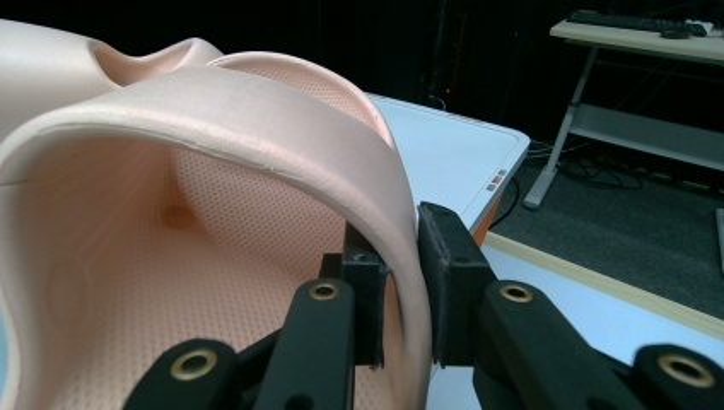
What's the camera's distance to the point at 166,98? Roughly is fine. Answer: 0.08 m
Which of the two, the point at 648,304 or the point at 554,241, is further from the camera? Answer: the point at 554,241
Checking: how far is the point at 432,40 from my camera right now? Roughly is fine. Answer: 1.75 m
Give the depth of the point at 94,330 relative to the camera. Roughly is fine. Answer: 0.12 m
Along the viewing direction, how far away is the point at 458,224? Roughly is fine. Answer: 0.09 m
